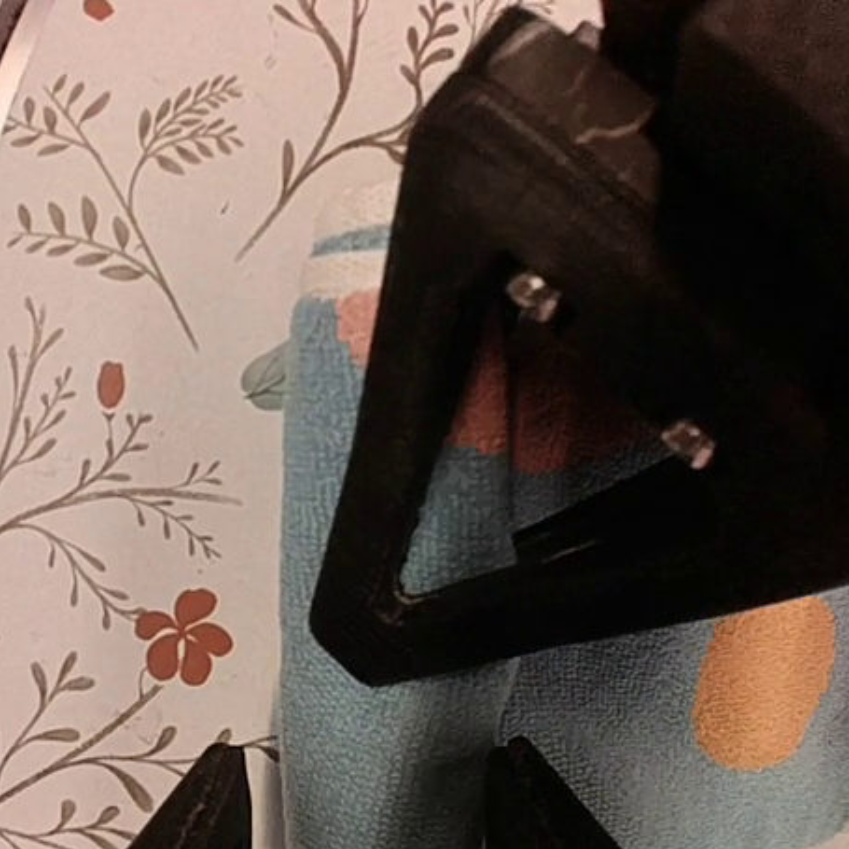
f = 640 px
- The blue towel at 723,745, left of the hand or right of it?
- Right, as far as I can tell.
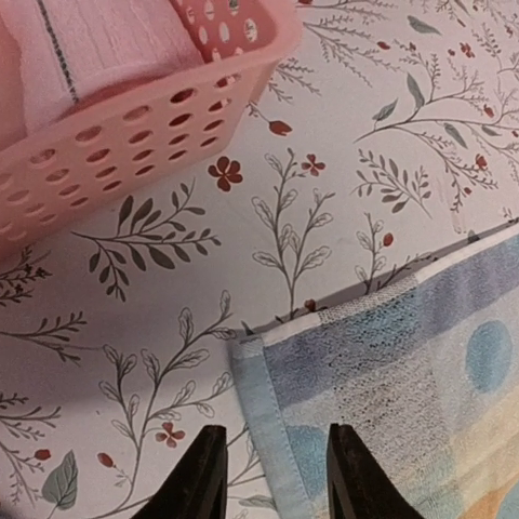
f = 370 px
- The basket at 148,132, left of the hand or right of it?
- Left, as far as I can tell.
